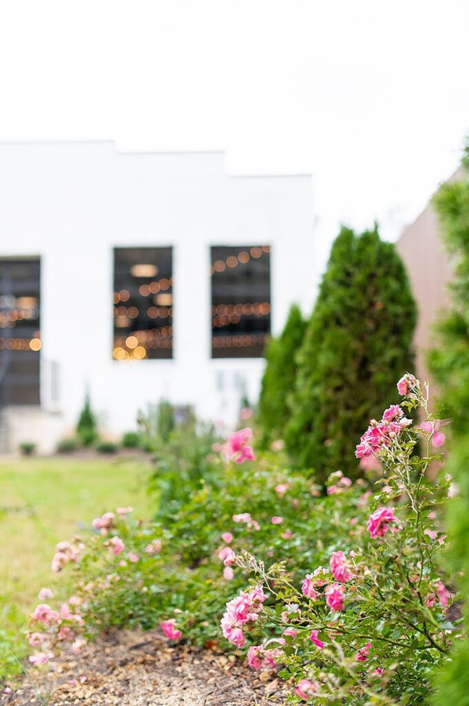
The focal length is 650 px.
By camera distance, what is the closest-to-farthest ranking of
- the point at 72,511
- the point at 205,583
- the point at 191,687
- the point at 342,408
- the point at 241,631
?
1. the point at 241,631
2. the point at 191,687
3. the point at 205,583
4. the point at 342,408
5. the point at 72,511

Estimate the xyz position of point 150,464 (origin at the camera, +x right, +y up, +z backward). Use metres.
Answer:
(-1.47, -1.95, -11.42)

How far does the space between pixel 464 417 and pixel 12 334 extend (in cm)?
1768

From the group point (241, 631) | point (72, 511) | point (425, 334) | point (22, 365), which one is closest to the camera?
point (241, 631)

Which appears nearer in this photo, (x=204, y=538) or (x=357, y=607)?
(x=357, y=607)

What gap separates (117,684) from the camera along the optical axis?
7.61ft

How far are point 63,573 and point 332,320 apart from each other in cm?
247

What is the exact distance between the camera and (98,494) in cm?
800

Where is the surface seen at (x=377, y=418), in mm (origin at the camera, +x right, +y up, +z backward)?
(972, -446, -4418)

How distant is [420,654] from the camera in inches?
68.2

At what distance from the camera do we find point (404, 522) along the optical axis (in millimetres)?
1731

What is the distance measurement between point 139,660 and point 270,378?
5.92m

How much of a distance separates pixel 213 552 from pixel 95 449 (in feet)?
40.1

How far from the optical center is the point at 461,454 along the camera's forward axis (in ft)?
3.56

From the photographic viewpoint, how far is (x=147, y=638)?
276cm

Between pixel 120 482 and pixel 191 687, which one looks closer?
pixel 191 687

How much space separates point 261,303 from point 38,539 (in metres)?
12.7

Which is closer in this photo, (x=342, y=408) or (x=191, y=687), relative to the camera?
(x=191, y=687)

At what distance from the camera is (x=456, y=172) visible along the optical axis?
456 cm

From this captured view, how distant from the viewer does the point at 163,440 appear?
4.96 meters

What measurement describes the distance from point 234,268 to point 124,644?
595 inches

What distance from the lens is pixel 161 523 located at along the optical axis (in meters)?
3.31

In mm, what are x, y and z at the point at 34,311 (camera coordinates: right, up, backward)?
(-5461, 1135, -17750)
